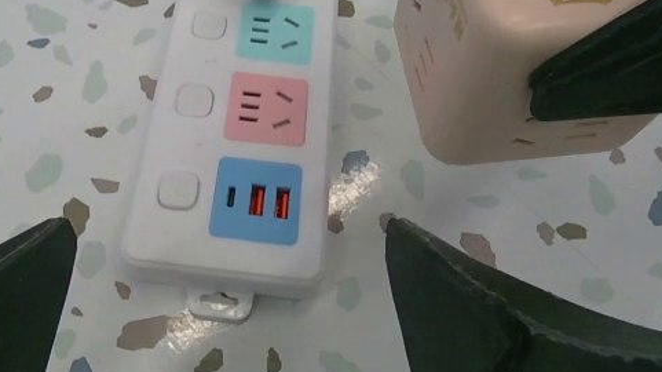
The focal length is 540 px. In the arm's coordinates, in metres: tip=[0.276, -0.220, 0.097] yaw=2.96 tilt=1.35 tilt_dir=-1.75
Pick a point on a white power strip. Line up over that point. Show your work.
White power strip: pixel (229, 210)
Going straight down, the gripper lands at: (232, 284)
Gap right in the picture ≈ -0.002 m
Gap up in the picture ≈ 0.027 m
Picture right, in the arm's axes = (cos(yaw), sin(yaw)) = (cos(2.96), sin(2.96)) = (-0.984, 0.181)
Picture up, in the arm's axes = (-sin(yaw), cos(yaw)) = (-0.181, -0.984)
Move = gap right · picture right + gap up · picture up = -0.002 · (-0.984, 0.181) + 0.027 · (-0.181, -0.984) = (-0.003, -0.027) m
Goal = tip + move = (0.276, -0.220) + (-0.003, -0.027) = (0.273, -0.247) m
Length of the move = √((-0.003)² + (-0.027)²) = 0.027 m
Lined up to begin with (within 0.02 m)? 0.027 ≥ 0.02, so no
